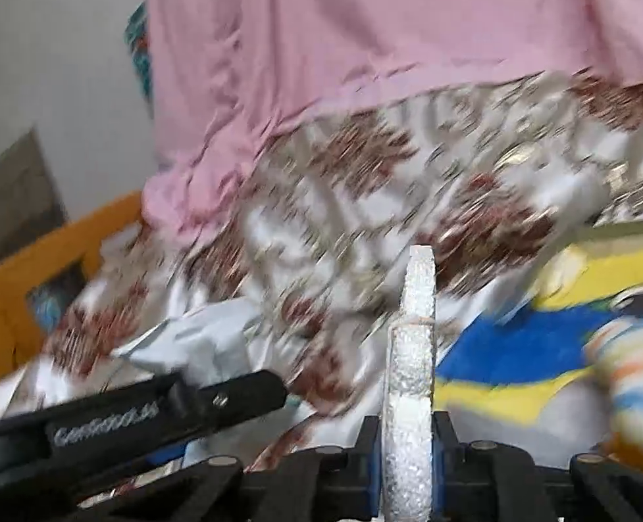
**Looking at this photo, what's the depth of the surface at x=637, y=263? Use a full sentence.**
The distance from the camera to the surface at x=637, y=263 is 0.345 metres.

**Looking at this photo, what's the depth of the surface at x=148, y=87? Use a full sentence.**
The distance from the camera to the surface at x=148, y=87 is 1.210 metres.

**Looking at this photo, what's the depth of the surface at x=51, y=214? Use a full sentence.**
The distance from the camera to the surface at x=51, y=214 is 1.465 metres.

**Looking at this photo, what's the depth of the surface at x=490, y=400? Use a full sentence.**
The distance from the camera to the surface at x=490, y=400 is 0.292 metres.

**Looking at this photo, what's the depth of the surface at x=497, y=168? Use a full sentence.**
The distance from the camera to the surface at x=497, y=168 is 0.524 metres.

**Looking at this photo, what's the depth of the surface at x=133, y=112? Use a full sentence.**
The distance from the camera to the surface at x=133, y=112 is 1.250 metres.

